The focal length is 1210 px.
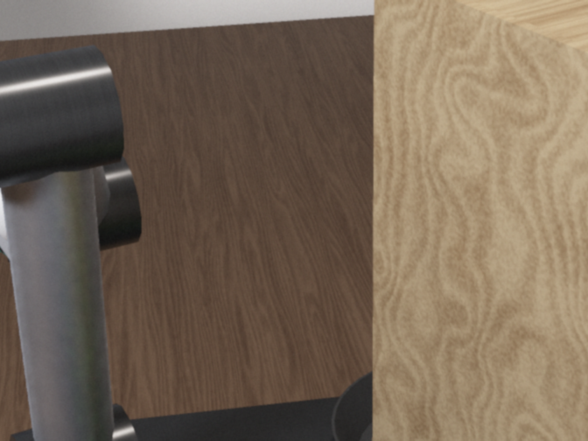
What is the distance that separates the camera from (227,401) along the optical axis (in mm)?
2865

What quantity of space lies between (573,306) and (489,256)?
0.079 metres

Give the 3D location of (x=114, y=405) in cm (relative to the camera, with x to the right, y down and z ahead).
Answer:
(-17.2, 17.7, 115.4)

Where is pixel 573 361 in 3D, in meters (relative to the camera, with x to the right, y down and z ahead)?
(0.174, 0.088, 0.747)

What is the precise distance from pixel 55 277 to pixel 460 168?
14.16 inches

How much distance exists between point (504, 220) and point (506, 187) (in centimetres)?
2.4

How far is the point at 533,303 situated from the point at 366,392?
59.1cm

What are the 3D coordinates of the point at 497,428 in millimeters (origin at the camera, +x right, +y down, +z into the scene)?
(142, 145, 840)

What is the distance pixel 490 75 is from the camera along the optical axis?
743 millimetres

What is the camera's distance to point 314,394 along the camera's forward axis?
2880mm

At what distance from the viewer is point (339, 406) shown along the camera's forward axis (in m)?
1.297

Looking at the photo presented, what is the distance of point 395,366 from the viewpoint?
3.086ft

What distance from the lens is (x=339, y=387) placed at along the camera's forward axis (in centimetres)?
290.2

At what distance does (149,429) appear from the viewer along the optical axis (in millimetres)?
1342

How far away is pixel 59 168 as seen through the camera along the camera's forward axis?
3.010 ft

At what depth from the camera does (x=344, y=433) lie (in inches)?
50.39

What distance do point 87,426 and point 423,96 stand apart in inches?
18.03
